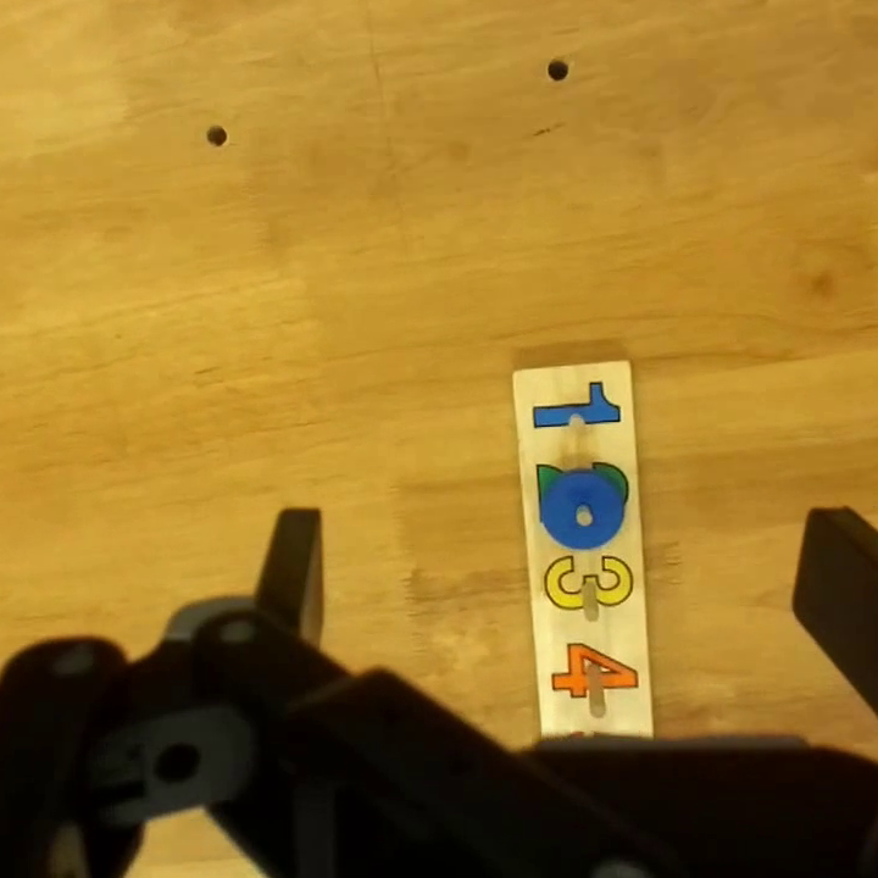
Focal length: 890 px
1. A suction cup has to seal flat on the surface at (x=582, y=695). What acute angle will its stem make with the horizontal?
87 deg
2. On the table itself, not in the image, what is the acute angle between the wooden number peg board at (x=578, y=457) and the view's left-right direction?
84 deg
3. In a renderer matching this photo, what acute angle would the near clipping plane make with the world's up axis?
77 deg
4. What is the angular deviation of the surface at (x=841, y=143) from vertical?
90 deg
